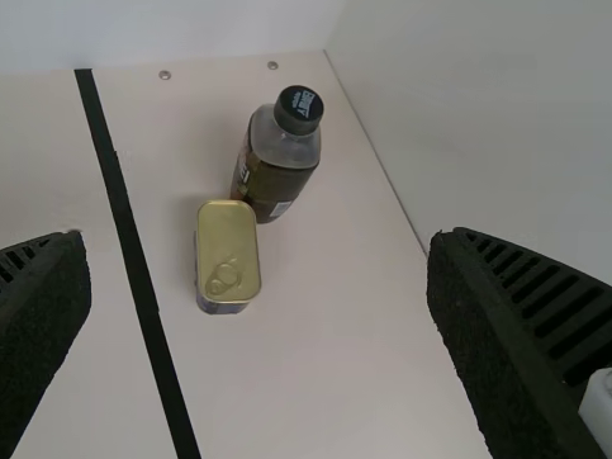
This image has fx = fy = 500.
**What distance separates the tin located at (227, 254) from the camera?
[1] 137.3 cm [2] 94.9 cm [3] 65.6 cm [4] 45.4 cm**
[4] 45.4 cm

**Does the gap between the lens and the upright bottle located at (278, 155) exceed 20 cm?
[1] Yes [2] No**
[1] Yes

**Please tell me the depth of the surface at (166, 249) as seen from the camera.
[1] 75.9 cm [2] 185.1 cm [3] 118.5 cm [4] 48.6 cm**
[4] 48.6 cm

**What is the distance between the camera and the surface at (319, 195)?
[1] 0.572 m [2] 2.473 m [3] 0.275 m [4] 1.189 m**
[1] 0.572 m

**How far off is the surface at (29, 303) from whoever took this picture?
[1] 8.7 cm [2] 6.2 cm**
[1] 8.7 cm

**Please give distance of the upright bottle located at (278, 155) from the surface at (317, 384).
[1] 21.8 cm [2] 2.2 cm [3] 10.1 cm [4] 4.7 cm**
[1] 21.8 cm

